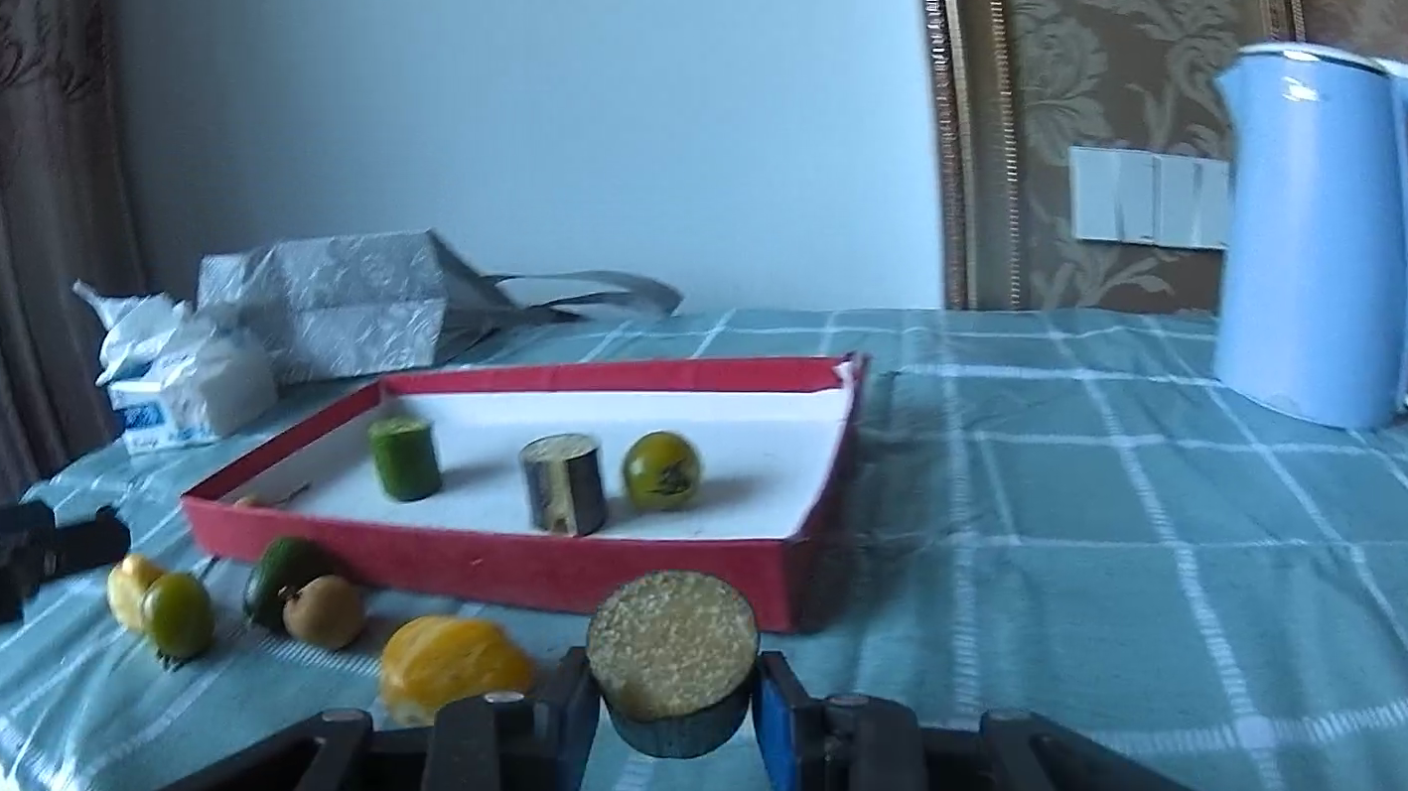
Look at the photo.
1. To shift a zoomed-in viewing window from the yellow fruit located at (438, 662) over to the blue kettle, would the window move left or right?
Right
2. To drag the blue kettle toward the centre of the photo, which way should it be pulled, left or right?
Left
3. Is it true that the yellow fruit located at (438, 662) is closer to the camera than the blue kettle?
Yes
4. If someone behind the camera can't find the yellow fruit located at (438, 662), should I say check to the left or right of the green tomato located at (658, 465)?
Left
